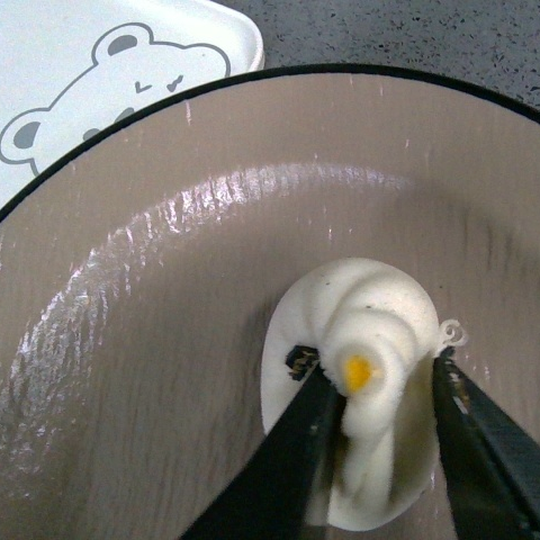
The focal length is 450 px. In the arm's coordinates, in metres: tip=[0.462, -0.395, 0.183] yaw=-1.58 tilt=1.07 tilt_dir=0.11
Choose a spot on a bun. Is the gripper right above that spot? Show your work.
Bun: pixel (361, 336)
Going straight down, the gripper lands at: (377, 371)
Error right in the image ≈ 0.000 m
Error up in the image ≈ -0.001 m
Image right, in the arm's axes = (cos(yaw), sin(yaw)) = (cos(-1.58), sin(-1.58)) = (-0.009, -1.000)
Image up, in the arm's axes = (-sin(yaw), cos(yaw)) = (1.000, -0.009)
Move = error right × image right + error up × image up = 0.000 × (-0.009, -1.000) + (-0.001) × (1.000, -0.009) = (-0.001, 0.000) m
Goal = tip + move = (0.462, -0.395) + (-0.001, 0.000) = (0.461, -0.395) m
Distance to move = √((-0.001)² + 0.000²) = 0.001 m
Lined up (within 0.02 m)? 0.001 < 0.02, so yes
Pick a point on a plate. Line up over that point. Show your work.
Plate: pixel (149, 281)
Going straight down, the gripper lands at: (377, 371)
Error right in the image ≈ -0.074 m
Error up in the image ≈ 0.039 m
Image right, in the arm's axes = (cos(yaw), sin(yaw)) = (cos(-1.58), sin(-1.58)) = (-0.009, -1.000)
Image up, in the arm's axes = (-sin(yaw), cos(yaw)) = (1.000, -0.009)
Move = error right × image right + error up × image up = -0.074 × (-0.009, -1.000) + 0.039 × (1.000, -0.009) = (0.040, 0.074) m
Goal = tip + move = (0.462, -0.395) + (0.040, 0.074) = (0.502, -0.321) m
Distance to move = √(0.040² + 0.074²) = 0.084 m
Lined up already (within 0.02 m)? 0.084 ≥ 0.02, so no
